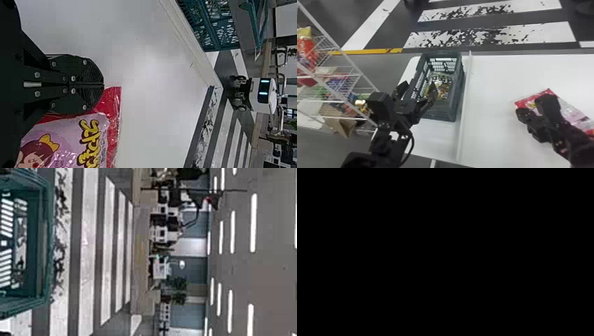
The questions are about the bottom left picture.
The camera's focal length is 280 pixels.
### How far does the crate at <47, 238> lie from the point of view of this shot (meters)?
0.456

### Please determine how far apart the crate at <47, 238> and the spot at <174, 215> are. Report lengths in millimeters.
9494

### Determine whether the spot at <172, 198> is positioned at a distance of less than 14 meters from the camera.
yes

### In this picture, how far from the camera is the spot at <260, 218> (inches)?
228.9

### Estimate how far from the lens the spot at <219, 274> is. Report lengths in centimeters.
1045.8

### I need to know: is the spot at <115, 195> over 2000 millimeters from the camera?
yes

